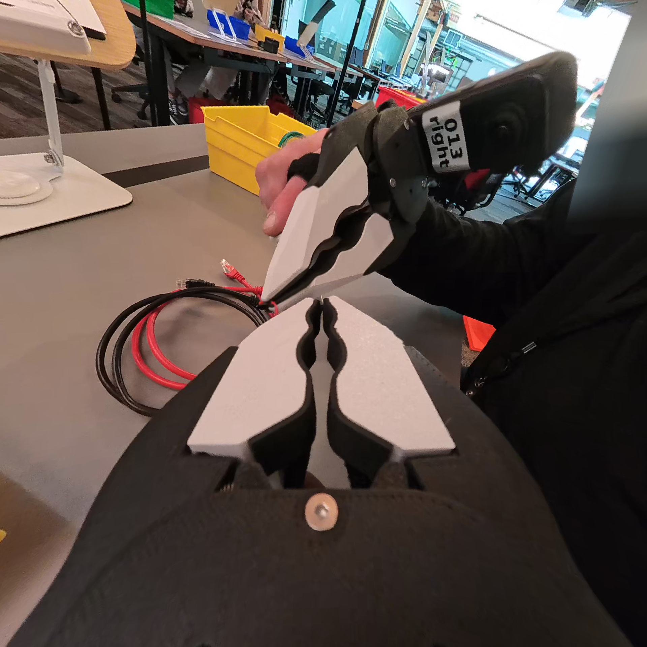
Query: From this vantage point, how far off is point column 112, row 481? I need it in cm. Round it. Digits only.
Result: 6
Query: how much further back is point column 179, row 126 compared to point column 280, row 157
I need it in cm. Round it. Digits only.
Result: 46
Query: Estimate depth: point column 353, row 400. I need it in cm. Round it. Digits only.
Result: 7
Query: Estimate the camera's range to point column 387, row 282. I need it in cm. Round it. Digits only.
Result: 47
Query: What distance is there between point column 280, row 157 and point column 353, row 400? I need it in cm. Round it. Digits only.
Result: 19
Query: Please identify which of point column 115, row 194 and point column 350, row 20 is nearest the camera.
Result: point column 115, row 194
